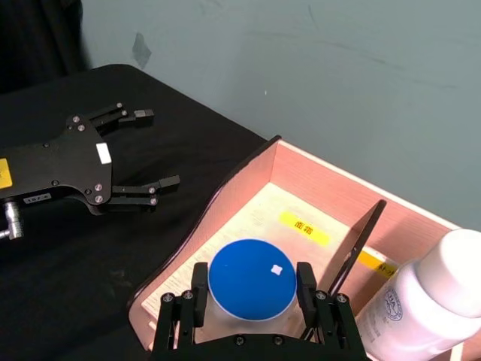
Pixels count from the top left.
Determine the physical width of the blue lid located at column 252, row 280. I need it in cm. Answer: It's about 4.7 cm across.
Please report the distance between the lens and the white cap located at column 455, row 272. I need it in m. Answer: It's 0.131 m away.
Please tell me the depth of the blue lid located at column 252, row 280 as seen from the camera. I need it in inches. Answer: Around 6.2 in.
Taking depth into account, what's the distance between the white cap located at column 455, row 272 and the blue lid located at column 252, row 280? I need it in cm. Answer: That's roughly 9.5 cm.
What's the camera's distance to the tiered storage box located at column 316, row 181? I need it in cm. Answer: About 27.7 cm from the camera.
